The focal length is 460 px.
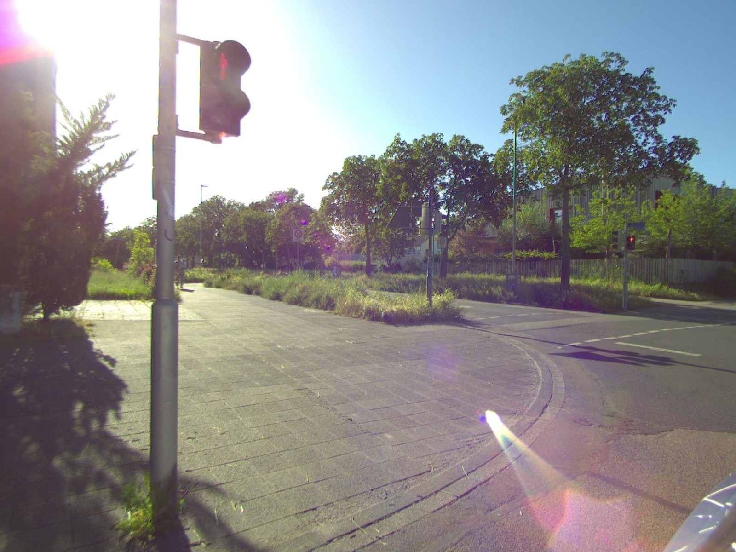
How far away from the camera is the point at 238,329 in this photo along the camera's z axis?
951 centimetres

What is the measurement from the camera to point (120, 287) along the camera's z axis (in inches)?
679

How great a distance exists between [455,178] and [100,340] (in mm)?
22933

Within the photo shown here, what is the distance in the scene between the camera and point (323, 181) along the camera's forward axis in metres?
36.2

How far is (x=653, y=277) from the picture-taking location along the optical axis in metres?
27.2

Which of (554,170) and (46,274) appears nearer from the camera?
(46,274)

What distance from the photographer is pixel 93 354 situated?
254 inches

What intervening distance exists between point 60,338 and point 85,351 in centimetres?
113

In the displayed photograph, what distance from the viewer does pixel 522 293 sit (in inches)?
814

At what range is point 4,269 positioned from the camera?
801 cm

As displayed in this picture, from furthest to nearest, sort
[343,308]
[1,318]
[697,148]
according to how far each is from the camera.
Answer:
1. [697,148]
2. [343,308]
3. [1,318]

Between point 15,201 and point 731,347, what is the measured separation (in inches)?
524

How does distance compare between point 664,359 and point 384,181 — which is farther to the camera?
point 384,181

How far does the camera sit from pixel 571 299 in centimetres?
1878

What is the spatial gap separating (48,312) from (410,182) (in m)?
20.6

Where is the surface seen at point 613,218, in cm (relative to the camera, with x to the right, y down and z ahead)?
(1601, -364, 3044)

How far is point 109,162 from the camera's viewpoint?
27.3 feet

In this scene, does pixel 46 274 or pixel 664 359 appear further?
pixel 46 274

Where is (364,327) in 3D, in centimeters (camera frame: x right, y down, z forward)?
(-8, 113, 1048)

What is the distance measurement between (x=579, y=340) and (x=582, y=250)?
28098 mm

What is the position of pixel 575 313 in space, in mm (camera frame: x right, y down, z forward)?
(6702, 1148, 15082)

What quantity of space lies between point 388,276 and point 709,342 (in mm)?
21327

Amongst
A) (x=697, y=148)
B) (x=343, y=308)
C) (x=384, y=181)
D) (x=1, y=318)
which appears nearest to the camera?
(x=1, y=318)
